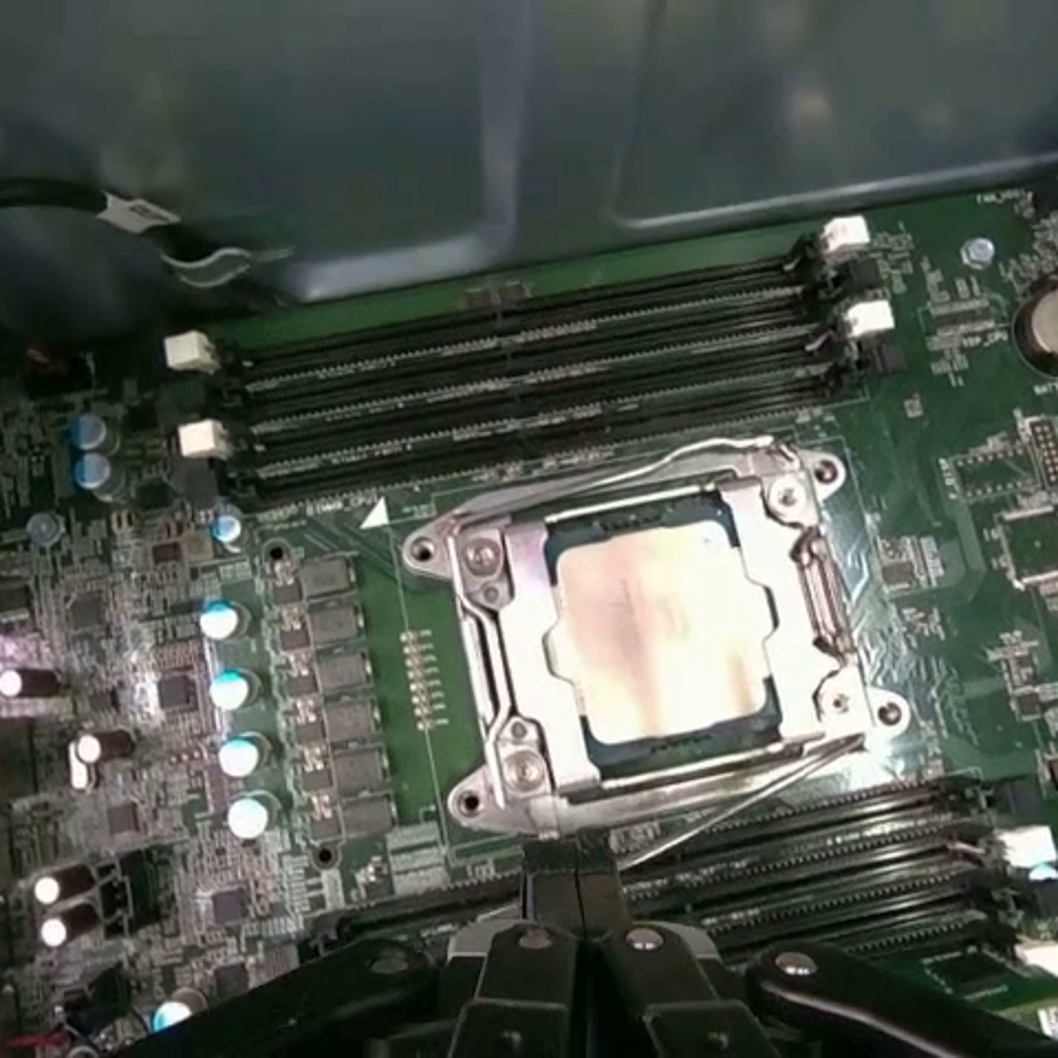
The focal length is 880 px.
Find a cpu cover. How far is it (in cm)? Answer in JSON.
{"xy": [812, 591], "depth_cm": 19.2}
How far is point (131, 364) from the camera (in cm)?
20.1
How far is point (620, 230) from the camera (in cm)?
20.4
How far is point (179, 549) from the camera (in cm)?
19.4
